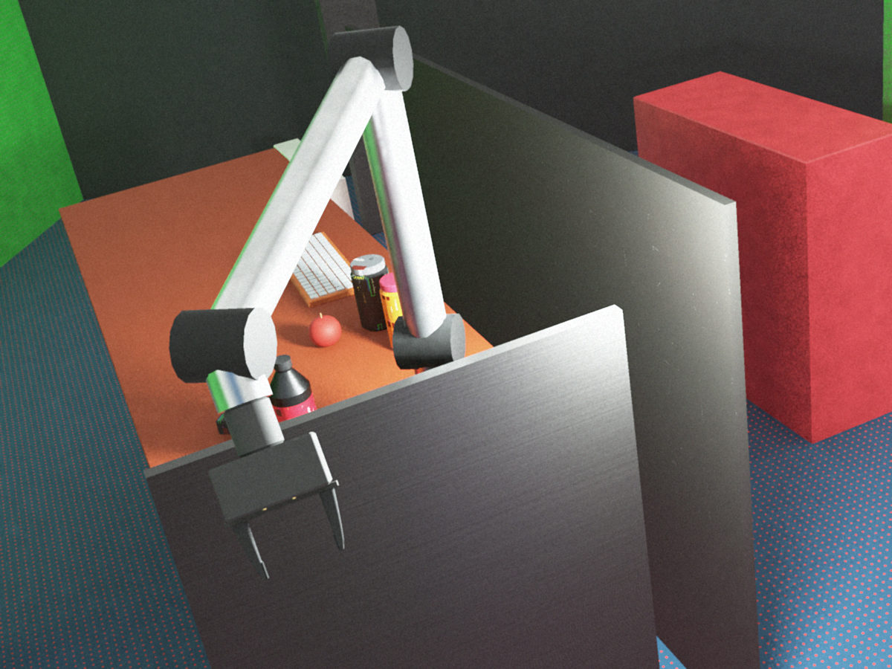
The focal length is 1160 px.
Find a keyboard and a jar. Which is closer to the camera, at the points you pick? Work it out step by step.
Keyboard: at (322, 272), depth ≈ 249.2 cm
Jar: at (369, 290), depth ≈ 218.3 cm
Compare the depths: 218.3 < 249.2
Answer: jar
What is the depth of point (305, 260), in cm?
255.8
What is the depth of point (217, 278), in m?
2.596
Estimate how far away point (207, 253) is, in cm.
273.8
